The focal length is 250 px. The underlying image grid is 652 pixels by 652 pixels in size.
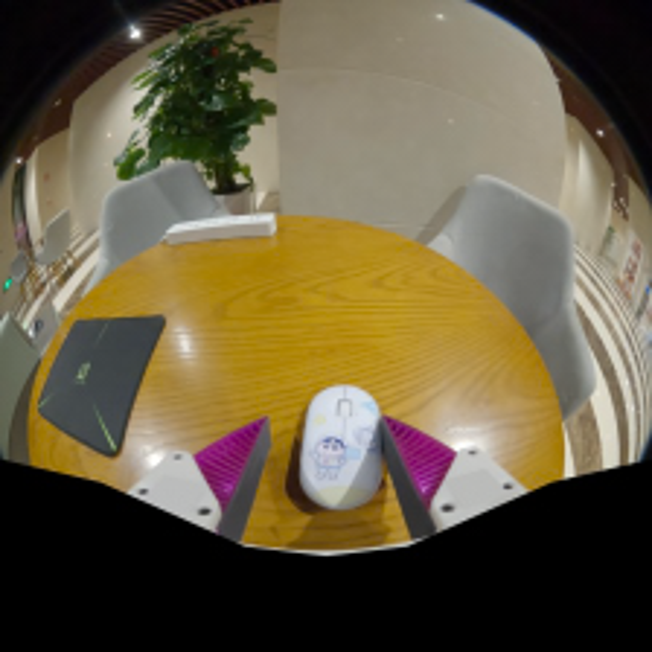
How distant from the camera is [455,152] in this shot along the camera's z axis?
2.316 feet

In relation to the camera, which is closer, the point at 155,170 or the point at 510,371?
the point at 510,371

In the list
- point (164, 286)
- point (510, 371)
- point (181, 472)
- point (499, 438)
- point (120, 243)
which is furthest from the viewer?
point (120, 243)

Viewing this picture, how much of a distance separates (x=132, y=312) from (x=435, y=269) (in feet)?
1.57

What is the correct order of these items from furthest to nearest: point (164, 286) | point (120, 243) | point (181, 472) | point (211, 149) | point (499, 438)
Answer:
point (211, 149) > point (120, 243) > point (164, 286) > point (499, 438) > point (181, 472)

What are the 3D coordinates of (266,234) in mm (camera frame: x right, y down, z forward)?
(-111, -168, 441)

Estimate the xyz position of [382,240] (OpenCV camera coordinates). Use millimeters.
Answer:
(103, -155, 440)

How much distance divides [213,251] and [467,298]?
42.1cm

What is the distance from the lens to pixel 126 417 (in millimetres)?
186

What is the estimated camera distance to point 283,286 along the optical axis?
0.34 m

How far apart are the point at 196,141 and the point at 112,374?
137.2cm

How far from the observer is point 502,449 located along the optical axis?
0.17m

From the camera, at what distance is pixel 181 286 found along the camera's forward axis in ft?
1.11

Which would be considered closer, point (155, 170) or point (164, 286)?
point (164, 286)

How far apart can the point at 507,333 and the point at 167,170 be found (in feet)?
4.14

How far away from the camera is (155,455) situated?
0.17 metres

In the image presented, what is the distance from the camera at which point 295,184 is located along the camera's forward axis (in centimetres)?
80.9

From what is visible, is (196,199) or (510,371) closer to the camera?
(510,371)

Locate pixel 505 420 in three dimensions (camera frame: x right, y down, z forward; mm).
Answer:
(181, 97, 197)

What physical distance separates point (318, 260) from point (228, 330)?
0.18 m

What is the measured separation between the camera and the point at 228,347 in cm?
26.1

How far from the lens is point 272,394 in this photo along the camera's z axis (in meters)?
0.22

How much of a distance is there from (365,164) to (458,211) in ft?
1.22
